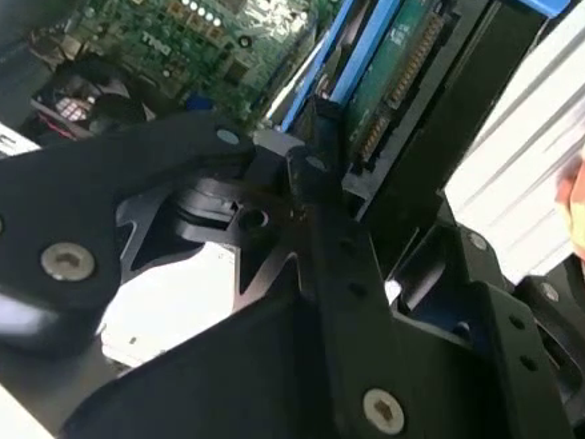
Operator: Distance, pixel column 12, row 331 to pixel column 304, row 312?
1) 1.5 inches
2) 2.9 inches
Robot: 1) 1.5 inches
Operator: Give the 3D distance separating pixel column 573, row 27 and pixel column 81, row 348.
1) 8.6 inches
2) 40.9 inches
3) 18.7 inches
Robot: 3) 18.7 inches
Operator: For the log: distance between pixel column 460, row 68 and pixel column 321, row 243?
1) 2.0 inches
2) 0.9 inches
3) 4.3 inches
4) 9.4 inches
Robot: 1) 2.0 inches
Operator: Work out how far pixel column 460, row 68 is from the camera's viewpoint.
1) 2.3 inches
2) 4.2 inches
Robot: 2) 4.2 inches
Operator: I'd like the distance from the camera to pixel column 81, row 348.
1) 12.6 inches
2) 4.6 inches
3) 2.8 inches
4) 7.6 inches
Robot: 3) 2.8 inches
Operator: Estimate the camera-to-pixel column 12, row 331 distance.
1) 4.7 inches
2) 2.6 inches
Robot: 2) 2.6 inches
